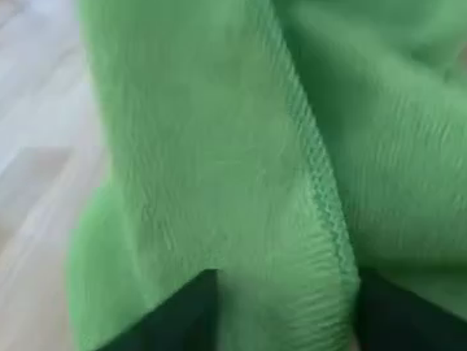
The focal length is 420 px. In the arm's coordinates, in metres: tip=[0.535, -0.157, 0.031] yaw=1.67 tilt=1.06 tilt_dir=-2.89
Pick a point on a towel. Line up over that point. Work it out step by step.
Towel: at (324, 155)
Where the gripper would land: (287, 290)
Error right in the picture ≈ 0.015 m
Error up in the picture ≈ 0.024 m
Picture right, in the arm's axes = (cos(yaw), sin(yaw)) = (cos(1.67), sin(1.67)) = (-0.099, 0.995)
Picture up, in the arm's axes = (-sin(yaw), cos(yaw)) = (-0.995, -0.099)
Move = error right × picture right + error up × picture up = 0.015 × (-0.099, 0.995) + 0.024 × (-0.995, -0.099) = (-0.025, 0.013) m
New position = tip + move = (0.535, -0.157) + (-0.025, 0.013) = (0.510, -0.144) m
Length of the move = √((-0.025)² + 0.013²) = 0.028 m
Lined up to begin with (within 0.02 m)? 0.028 ≥ 0.02, so no
